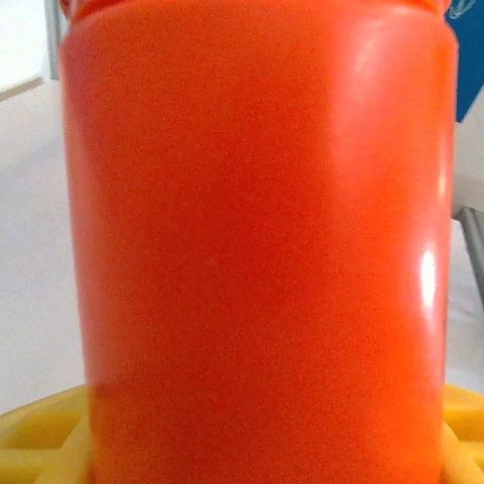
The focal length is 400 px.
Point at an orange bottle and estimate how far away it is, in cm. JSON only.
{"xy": [259, 143], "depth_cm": 4.6}
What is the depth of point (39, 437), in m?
0.067
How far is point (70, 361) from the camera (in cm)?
30.4
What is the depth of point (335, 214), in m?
0.047
